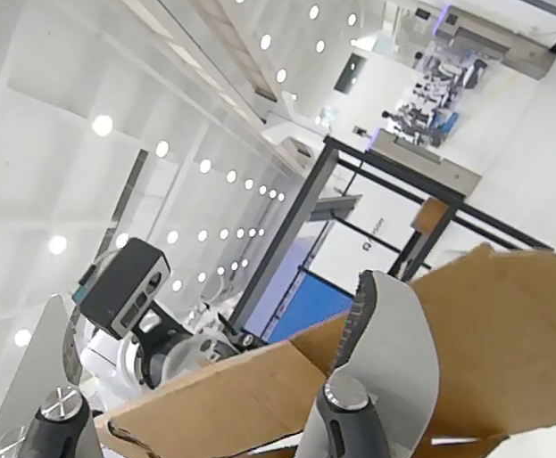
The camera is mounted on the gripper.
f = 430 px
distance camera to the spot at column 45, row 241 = 407 cm
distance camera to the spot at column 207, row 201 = 619 cm
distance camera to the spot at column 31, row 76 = 344 cm
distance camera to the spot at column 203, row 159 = 590 cm
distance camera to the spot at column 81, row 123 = 401 cm
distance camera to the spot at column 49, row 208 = 399 cm
